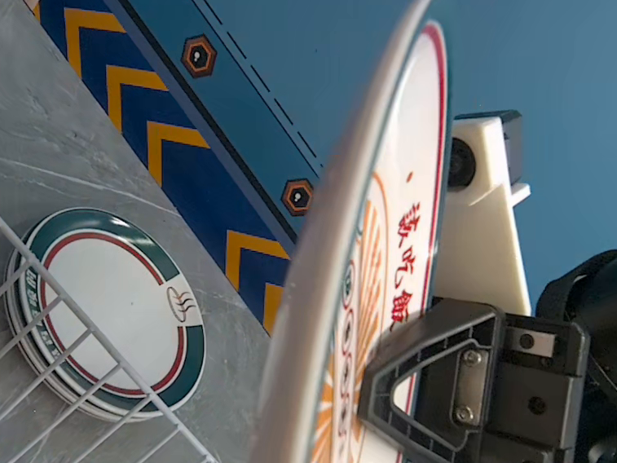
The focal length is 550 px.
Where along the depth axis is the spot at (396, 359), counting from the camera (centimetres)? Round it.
19 cm or so.
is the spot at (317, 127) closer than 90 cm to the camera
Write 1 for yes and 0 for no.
1
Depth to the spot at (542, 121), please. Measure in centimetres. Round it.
It's roughly 59 cm from the lens.
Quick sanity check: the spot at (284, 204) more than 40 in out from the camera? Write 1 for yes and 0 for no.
0
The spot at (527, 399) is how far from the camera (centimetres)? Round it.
It's roughly 23 cm from the lens.
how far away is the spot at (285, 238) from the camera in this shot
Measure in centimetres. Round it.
69 cm from the camera.
